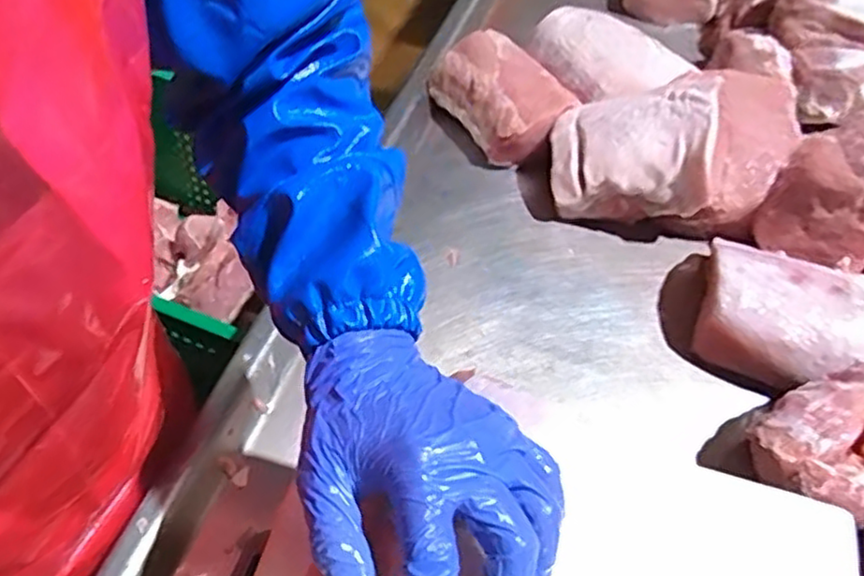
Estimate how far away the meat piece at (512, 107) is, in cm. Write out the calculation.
Edge pixels: (445, 52), (544, 143)
Real span ≈ 14.9 cm
Apparent span = √((544 − 445)² + (143 − 52)²) = 134 px
Focal length ≈ 680 px
Distance = focal length × real span ÷ apparent span = 680 × 14.9 ÷ 134 = 75.6 cm
